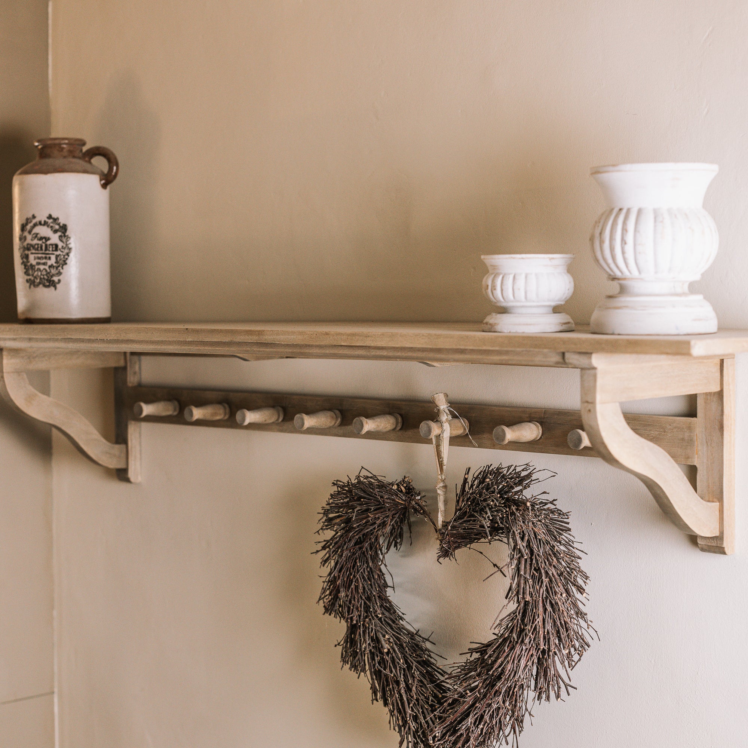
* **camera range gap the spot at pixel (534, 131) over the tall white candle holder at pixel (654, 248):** 0.26 m
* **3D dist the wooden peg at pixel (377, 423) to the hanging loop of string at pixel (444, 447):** 0.11 m
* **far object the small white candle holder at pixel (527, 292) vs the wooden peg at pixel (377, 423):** the wooden peg
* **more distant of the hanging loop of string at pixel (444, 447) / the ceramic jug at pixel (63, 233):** the ceramic jug
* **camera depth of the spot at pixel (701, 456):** 1.29 m
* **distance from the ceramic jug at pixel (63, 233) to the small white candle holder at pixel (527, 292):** 0.64 m
